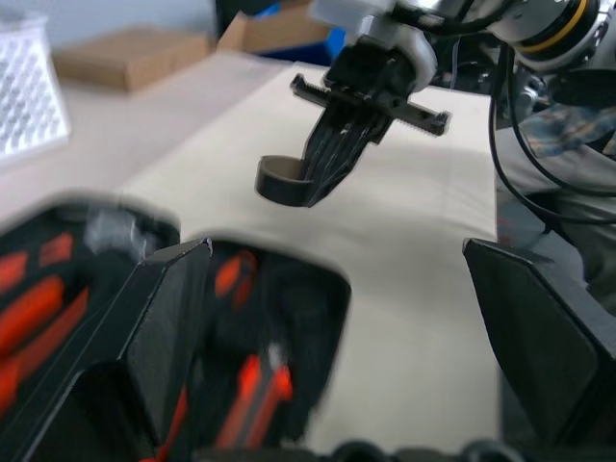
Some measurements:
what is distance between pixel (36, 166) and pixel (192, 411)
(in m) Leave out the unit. 0.373
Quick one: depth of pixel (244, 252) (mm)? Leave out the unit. 298
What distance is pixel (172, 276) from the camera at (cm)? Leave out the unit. 7.6
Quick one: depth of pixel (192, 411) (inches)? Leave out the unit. 8.0
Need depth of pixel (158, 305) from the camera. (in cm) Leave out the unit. 6.9
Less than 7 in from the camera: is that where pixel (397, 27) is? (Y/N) N
